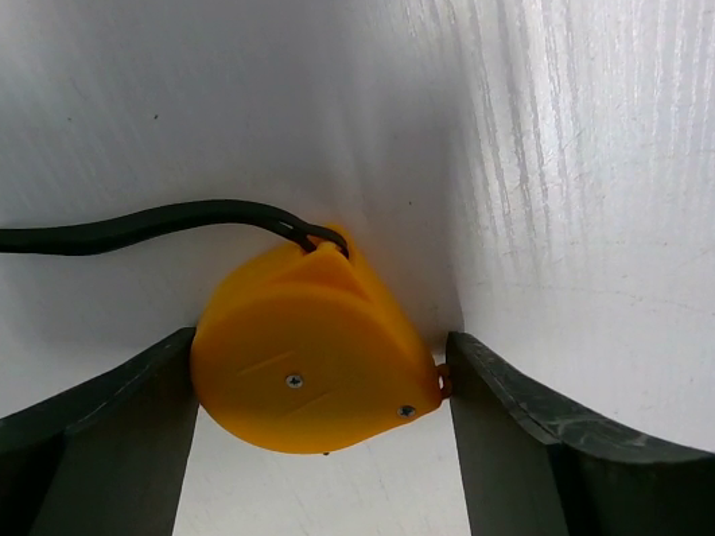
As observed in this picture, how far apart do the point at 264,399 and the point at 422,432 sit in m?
0.060

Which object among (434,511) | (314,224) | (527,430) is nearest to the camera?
(527,430)

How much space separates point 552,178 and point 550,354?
0.179 ft

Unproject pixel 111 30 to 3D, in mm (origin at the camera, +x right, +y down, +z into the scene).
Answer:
(-50, -49, 107)

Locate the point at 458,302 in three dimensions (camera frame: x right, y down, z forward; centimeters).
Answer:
(2.7, 0.9, 14.3)

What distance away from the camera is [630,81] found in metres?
0.115

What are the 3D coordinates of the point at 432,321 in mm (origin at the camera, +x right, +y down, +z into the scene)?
(21, 15, 146)

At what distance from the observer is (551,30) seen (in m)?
0.110

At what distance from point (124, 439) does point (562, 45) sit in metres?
0.116

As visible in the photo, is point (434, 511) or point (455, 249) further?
point (434, 511)

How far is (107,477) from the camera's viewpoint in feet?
0.284

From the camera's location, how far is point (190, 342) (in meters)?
0.132

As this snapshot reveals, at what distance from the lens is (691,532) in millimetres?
48

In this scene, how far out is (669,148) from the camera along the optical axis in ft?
0.403

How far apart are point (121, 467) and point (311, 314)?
0.164 feet

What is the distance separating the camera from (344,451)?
0.173 metres

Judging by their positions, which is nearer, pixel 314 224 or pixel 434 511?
pixel 314 224

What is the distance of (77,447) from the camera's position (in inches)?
3.06

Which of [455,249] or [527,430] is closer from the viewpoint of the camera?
[527,430]

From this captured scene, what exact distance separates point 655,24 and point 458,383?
0.295ft

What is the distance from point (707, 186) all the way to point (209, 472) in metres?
0.168

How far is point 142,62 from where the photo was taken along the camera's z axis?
11.1 centimetres

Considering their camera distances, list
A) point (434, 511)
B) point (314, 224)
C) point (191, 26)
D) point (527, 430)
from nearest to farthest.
point (527, 430) < point (191, 26) < point (314, 224) < point (434, 511)
